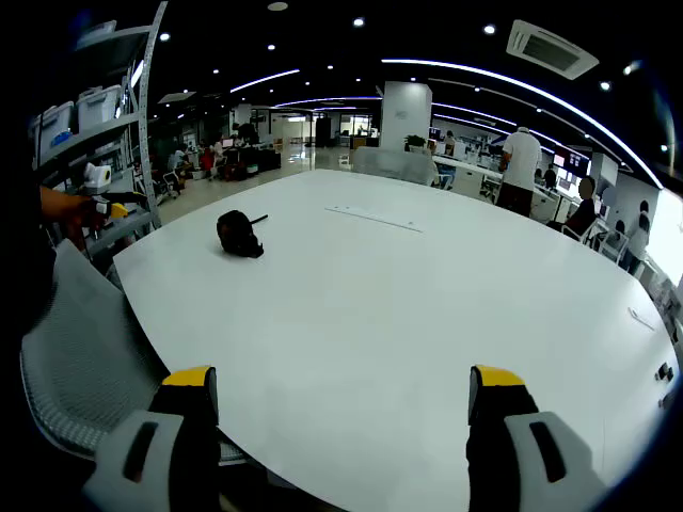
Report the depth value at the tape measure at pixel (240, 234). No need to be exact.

About 0.41 m.

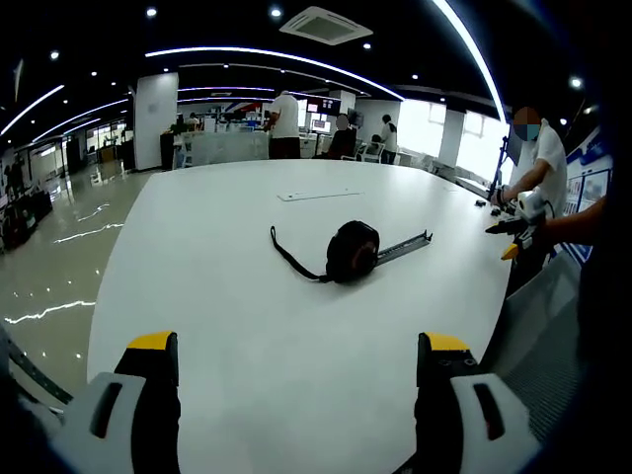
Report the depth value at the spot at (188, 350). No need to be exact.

About 0.17 m.

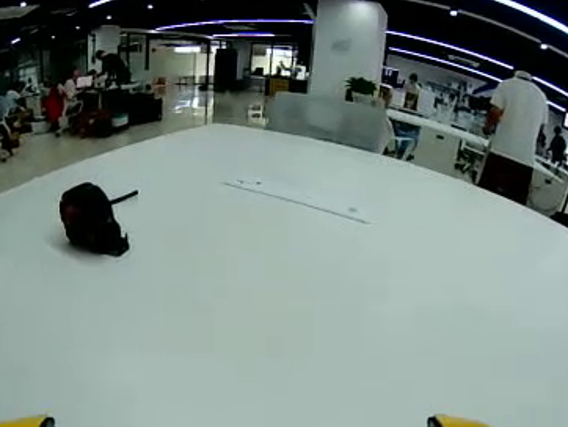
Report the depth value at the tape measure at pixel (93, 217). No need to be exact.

About 0.38 m.

